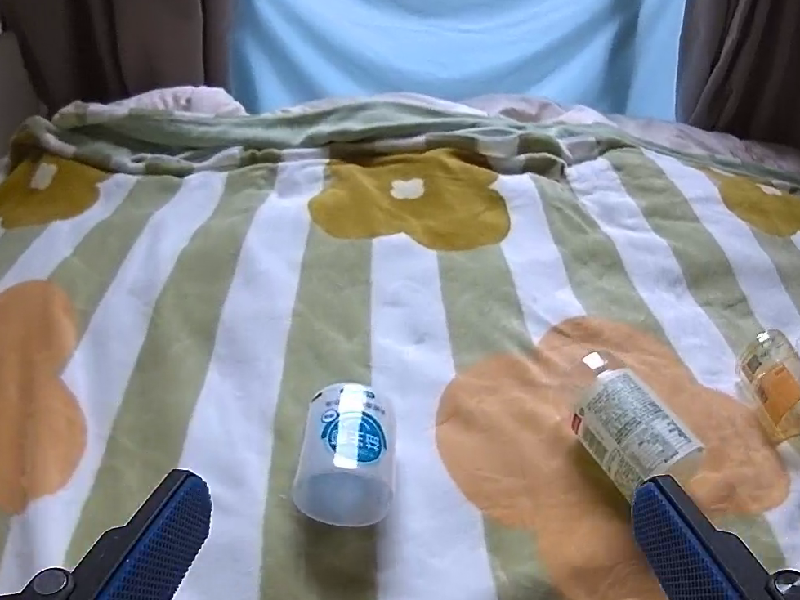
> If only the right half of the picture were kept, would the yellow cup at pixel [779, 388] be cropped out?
no
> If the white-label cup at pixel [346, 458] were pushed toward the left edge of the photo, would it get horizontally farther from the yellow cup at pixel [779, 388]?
yes
